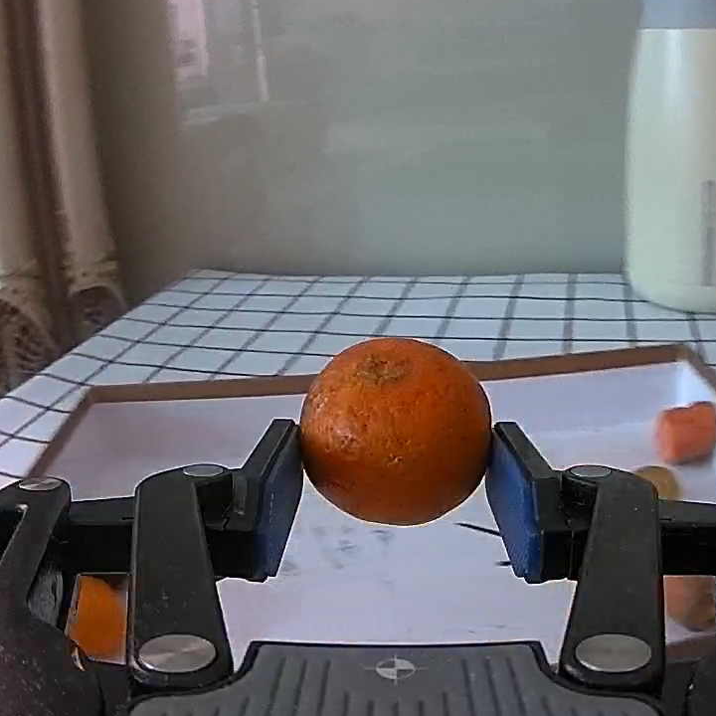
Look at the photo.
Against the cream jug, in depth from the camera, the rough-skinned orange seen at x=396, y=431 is closer.
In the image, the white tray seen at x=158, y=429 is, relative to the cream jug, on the left.
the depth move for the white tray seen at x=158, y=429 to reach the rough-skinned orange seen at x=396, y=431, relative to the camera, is closer
